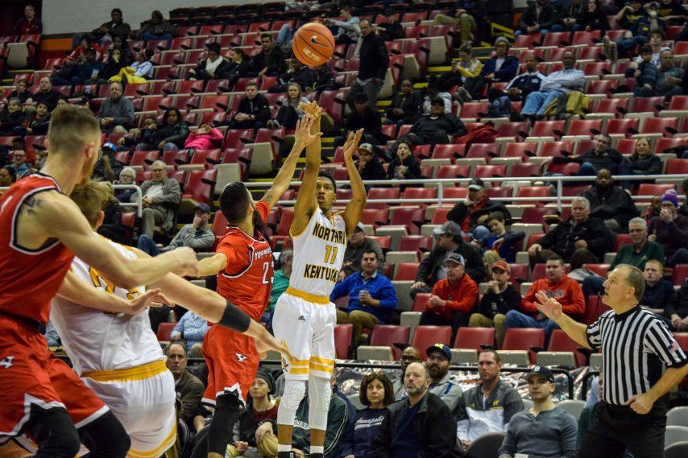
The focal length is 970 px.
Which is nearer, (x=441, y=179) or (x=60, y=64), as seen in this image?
(x=441, y=179)

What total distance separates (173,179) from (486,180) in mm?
5067

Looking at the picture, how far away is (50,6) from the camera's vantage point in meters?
28.1

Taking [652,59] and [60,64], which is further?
[60,64]

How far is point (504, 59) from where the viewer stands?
60.3 feet

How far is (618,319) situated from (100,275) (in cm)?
369

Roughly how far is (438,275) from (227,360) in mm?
5550

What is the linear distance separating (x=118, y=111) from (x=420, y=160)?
7284mm

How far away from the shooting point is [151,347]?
15.8 ft

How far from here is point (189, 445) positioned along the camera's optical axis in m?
9.10

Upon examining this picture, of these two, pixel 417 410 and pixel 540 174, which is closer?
pixel 417 410

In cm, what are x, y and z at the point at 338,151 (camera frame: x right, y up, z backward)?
(-9, 132, -1664)

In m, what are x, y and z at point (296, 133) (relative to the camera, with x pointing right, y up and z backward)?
(-0.37, 0.76, -7.70)

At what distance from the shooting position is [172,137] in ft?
61.0

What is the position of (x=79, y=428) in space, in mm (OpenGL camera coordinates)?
(-1176, -888, -4333)

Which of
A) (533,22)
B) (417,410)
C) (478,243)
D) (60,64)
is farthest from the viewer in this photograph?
(60,64)

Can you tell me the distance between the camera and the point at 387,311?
460 inches

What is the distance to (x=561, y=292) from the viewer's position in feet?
34.9

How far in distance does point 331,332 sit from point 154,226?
7825 millimetres

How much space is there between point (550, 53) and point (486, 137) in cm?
291

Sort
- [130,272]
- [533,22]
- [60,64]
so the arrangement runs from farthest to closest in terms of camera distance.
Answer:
[60,64] → [533,22] → [130,272]

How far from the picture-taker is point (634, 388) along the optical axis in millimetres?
6410

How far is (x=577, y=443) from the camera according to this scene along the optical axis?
7.97m
